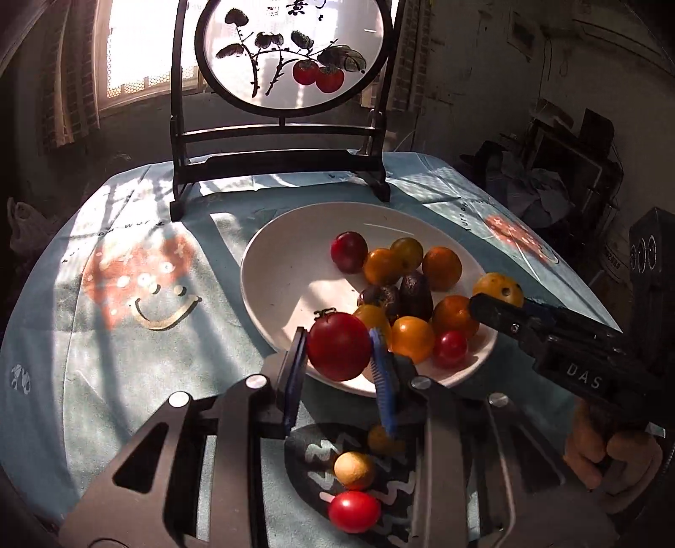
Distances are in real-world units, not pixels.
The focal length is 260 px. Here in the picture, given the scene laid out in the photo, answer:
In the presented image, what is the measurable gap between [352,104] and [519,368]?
3.484 feet

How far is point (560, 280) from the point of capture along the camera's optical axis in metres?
0.311

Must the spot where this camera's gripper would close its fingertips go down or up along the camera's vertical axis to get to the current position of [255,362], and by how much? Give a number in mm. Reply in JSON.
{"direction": "down", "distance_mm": 39}

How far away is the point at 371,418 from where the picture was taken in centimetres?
16.5

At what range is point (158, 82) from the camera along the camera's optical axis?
1.964 ft

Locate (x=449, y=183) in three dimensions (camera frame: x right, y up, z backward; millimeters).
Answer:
(249, 186, -517)

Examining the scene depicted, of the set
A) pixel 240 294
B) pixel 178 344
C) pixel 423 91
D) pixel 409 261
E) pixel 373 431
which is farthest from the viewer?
pixel 423 91

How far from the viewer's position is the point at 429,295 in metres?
0.213

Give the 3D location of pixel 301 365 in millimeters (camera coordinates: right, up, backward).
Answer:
(-14, -38, -94)

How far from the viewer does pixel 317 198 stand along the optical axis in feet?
1.298

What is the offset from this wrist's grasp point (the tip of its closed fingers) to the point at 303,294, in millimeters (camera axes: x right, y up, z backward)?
(-31, 10, -111)

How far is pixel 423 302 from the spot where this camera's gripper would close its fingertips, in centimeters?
10.8

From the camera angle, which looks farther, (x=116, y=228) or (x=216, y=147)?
(x=216, y=147)

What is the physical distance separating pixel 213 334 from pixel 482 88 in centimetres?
154.0

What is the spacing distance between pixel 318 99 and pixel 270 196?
17.5cm

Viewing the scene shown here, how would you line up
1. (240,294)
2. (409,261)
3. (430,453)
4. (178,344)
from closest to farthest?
(430,453) < (178,344) < (240,294) < (409,261)

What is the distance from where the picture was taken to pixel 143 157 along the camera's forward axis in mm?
743

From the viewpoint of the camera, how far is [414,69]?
0.742 metres

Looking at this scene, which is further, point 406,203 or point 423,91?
point 423,91

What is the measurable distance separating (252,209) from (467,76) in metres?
1.310

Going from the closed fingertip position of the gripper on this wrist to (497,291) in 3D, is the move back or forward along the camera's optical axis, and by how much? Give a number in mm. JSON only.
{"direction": "forward", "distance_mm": 19}

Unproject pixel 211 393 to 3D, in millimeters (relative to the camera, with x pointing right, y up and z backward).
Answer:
(-94, -94, -160)

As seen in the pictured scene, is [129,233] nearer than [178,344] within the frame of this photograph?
No

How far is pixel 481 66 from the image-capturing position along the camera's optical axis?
0.877 meters

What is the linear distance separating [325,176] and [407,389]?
468 millimetres

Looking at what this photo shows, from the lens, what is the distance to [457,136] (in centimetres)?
113.2

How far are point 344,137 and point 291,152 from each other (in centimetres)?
71.5
